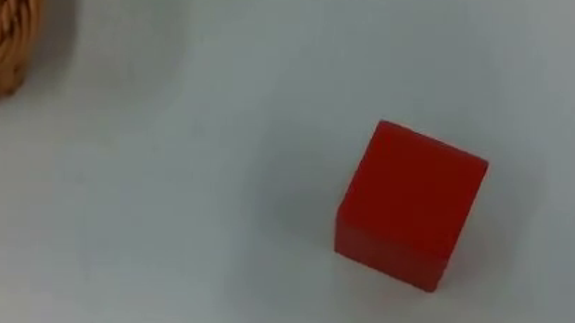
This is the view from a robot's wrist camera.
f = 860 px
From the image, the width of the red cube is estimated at 4.8 centimetres.
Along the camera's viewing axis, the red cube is 34.1 centimetres out.
